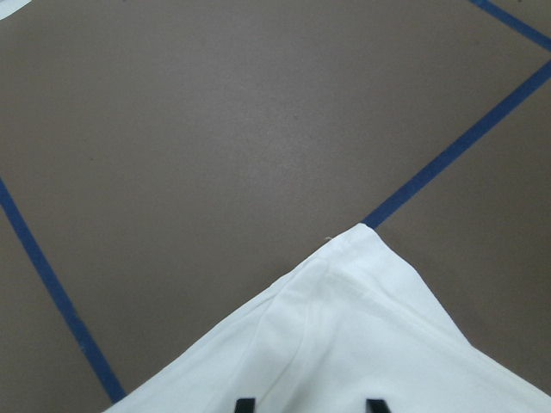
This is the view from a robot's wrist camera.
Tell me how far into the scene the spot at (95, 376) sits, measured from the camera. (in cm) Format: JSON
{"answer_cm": 25.5}

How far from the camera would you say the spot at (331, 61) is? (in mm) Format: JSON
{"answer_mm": 321}

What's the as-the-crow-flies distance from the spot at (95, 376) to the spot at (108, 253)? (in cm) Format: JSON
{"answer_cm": 8.2}

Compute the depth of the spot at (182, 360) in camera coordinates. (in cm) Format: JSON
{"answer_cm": 24.8}

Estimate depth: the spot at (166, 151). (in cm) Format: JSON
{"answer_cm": 31.1}

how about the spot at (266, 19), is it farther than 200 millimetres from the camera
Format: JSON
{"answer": true}

